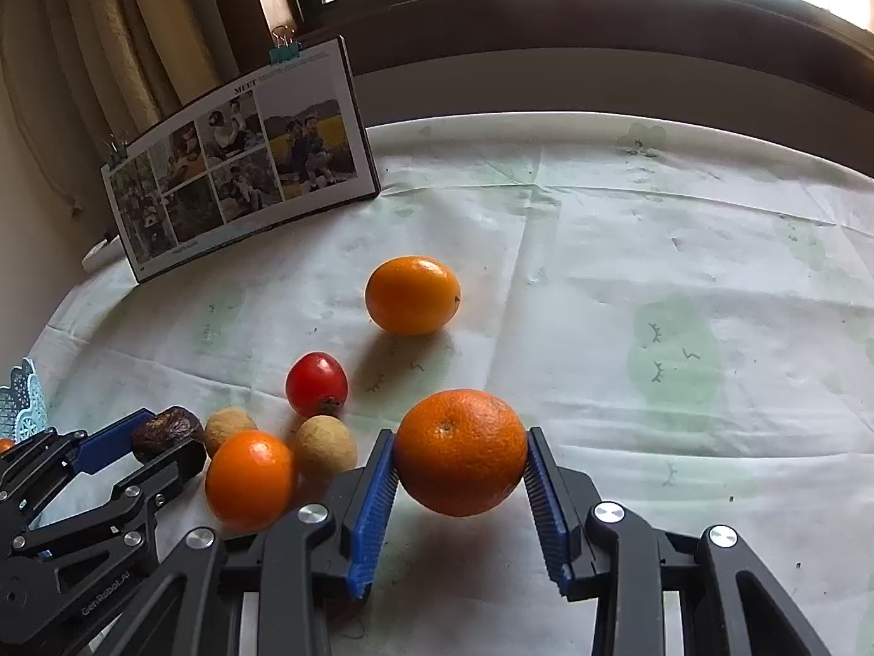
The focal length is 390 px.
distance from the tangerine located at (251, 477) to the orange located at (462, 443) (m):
0.080
